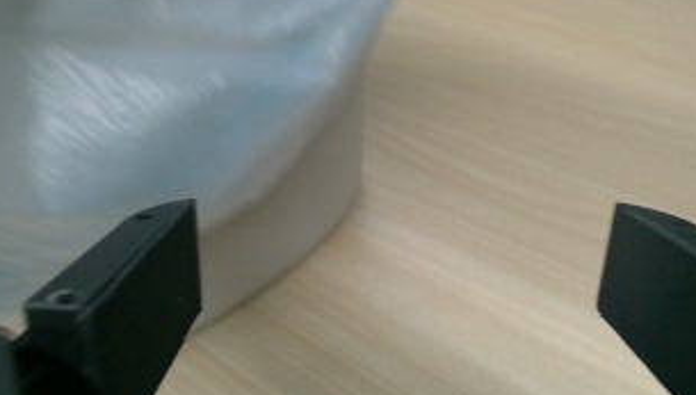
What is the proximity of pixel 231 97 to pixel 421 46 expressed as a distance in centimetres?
26.0

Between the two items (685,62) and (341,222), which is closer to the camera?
(341,222)

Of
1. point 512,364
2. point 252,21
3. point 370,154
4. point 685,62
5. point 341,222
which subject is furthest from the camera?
point 685,62

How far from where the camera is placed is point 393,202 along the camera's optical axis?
26.5cm

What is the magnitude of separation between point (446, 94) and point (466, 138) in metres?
0.040

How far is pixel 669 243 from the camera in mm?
80

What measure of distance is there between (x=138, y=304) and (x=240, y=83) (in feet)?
0.204

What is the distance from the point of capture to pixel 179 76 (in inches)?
4.36

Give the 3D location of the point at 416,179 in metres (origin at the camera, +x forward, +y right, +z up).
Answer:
(0.275, 0.038, 0.010)

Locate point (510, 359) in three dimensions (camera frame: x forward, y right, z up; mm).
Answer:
(211, 69, -69)

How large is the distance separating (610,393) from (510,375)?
0.130ft

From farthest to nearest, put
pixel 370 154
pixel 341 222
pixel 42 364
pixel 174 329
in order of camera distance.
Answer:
1. pixel 370 154
2. pixel 341 222
3. pixel 174 329
4. pixel 42 364

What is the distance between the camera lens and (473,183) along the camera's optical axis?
27.1 cm

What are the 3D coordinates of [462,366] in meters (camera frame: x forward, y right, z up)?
(0.210, 0.048, -0.071)

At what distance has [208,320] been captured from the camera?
0.724 feet

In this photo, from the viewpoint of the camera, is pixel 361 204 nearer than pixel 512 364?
No

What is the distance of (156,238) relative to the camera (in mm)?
78

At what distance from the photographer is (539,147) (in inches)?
11.27

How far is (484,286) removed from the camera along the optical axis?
0.762 ft

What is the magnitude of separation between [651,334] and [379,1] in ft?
0.312

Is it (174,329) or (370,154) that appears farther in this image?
(370,154)

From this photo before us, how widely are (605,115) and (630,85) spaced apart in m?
0.038

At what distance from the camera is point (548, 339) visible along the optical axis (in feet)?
0.706
